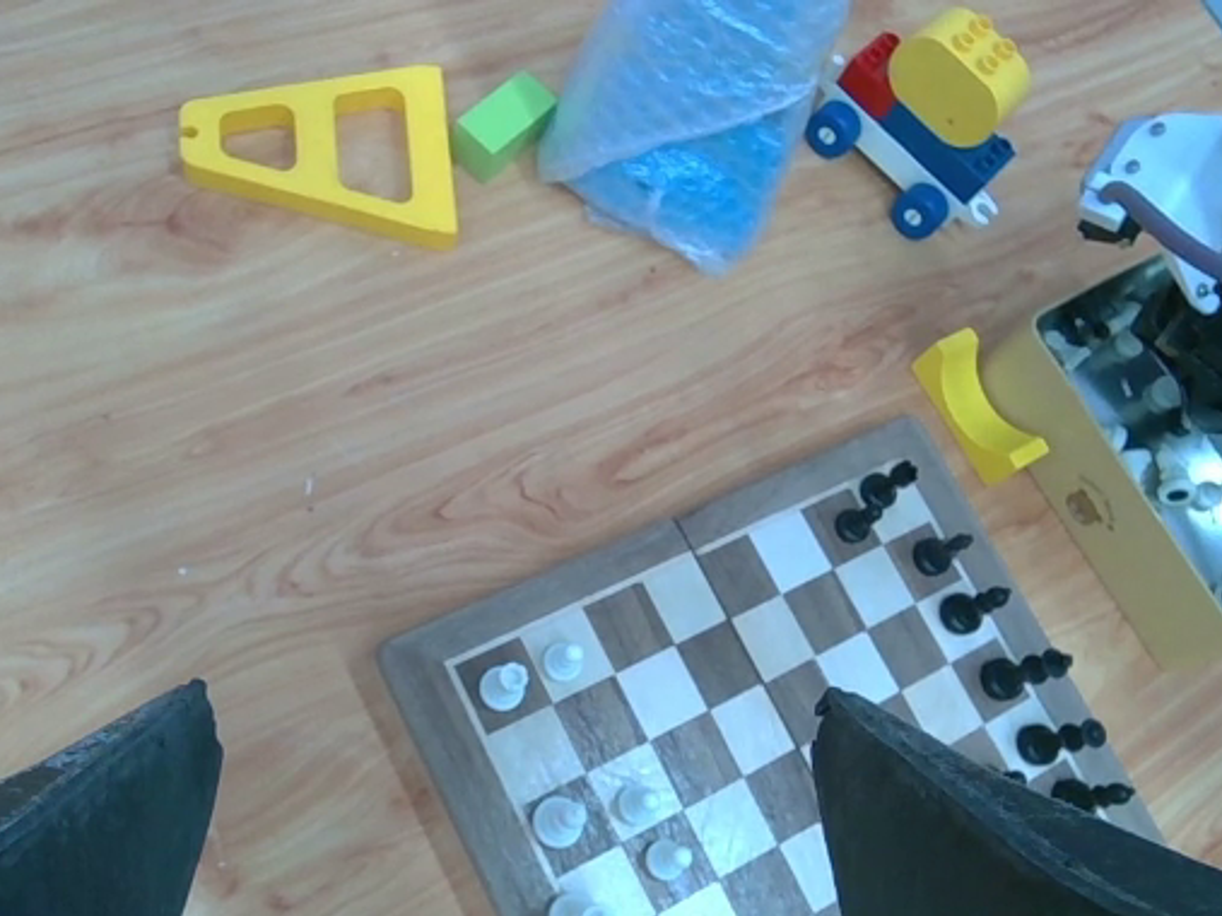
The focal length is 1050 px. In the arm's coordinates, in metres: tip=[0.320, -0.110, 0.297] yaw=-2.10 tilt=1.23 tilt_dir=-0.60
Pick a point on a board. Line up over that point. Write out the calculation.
Board: pixel (736, 613)
Where the gripper would land: (382, 863)
Offset right in the image ≈ 0.145 m
Offset up in the image ≈ 0.106 m
Image right, in the arm's axes = (cos(yaw), sin(yaw)) = (cos(-2.10), sin(-2.10)) = (-0.505, -0.863)
Image up, in the arm's axes = (-sin(yaw), cos(yaw)) = (0.863, -0.505)
Move = offset right × image right + offset up × image up = 0.145 × (-0.505, -0.863) + 0.106 × (0.863, -0.505) = (0.018, -0.179) m
Target = tip + move = (0.320, -0.110) + (0.018, -0.179) = (0.338, -0.289) m
Distance to move = √(0.018² + (-0.179)²) = 0.180 m
Lined up before the move (within 0.02 m)? 0.180 ≥ 0.02, so no
